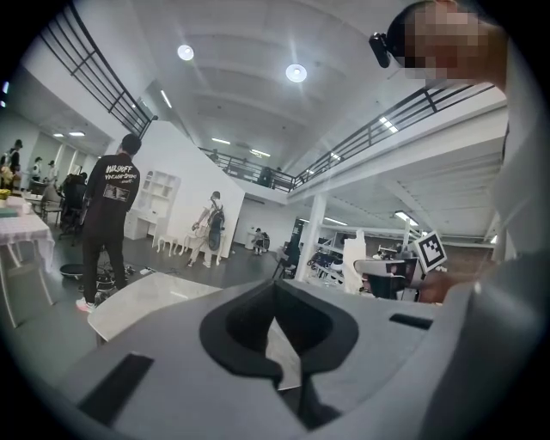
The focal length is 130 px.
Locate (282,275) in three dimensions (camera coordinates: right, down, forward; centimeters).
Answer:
(20.6, 162.6, 346.3)

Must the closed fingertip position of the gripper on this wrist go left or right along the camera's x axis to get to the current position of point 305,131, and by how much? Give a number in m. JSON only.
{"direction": "right", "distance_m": 1.373}

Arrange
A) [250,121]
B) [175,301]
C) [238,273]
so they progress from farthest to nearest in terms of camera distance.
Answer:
[250,121]
[238,273]
[175,301]

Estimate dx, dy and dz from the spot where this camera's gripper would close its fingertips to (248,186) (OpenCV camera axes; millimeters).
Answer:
(-1054, -1323, 4937)

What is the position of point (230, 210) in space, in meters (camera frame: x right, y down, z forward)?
(-1.263, -0.194, 3.592)

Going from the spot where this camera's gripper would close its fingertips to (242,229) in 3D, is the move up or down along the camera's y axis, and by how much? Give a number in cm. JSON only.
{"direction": "down", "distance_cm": 44.8}

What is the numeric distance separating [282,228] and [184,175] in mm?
4427

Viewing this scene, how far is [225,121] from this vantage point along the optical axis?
545.8cm

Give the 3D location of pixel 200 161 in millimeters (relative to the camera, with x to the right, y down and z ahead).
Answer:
(-2125, -1623, 3248)

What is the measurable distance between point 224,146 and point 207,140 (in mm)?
1174

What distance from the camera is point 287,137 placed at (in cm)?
588.1

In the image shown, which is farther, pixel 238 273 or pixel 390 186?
pixel 238 273

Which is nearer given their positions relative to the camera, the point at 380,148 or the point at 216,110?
the point at 380,148

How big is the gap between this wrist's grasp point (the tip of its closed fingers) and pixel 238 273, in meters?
3.239

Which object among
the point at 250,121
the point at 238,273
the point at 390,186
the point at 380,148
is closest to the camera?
the point at 380,148

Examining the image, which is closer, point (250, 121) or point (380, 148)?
point (380, 148)

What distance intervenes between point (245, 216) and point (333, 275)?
4.408 meters

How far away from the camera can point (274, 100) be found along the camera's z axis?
3967 mm

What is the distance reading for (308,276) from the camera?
10.189 ft

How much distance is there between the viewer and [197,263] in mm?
2703

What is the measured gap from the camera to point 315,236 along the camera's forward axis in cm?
308.0

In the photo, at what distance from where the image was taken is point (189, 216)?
3.210 m

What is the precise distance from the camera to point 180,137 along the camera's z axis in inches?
117.52

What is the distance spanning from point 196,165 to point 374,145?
414.5 centimetres

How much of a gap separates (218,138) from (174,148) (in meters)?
4.907

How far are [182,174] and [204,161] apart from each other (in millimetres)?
719

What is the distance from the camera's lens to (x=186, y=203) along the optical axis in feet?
10.379
